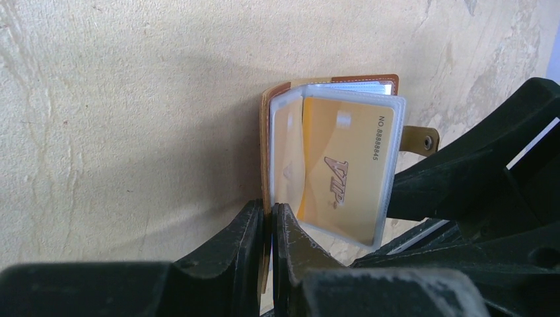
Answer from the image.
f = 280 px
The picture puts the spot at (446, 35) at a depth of twenty-eight centimetres.
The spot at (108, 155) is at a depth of thirteen centimetres.
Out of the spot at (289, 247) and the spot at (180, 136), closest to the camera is the spot at (289, 247).
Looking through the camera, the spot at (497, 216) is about sixteen centimetres away.
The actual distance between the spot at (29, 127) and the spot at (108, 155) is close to three centimetres.
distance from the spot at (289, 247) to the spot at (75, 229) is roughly eleven centimetres
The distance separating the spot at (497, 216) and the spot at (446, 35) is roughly twenty centimetres.
